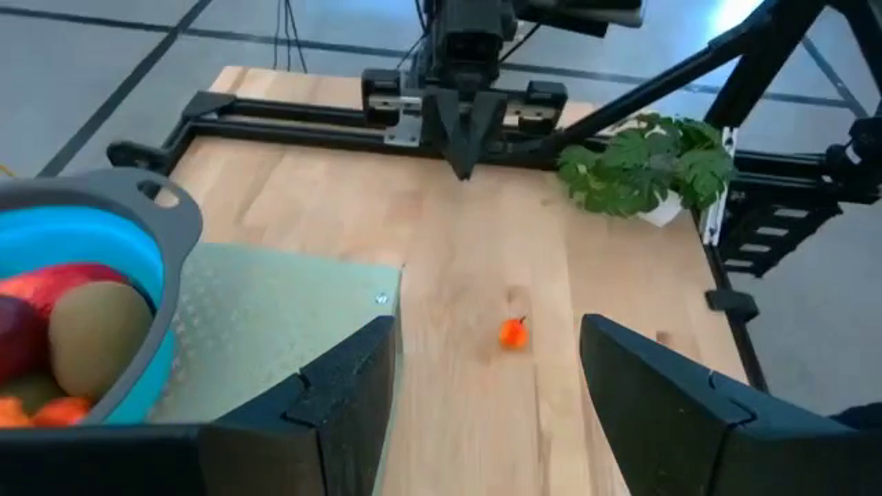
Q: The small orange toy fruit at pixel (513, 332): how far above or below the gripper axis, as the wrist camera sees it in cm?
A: down 18.6 cm
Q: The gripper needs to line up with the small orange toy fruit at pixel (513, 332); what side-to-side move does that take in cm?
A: right 6.2 cm
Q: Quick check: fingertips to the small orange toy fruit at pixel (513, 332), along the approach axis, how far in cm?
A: 32.1 cm
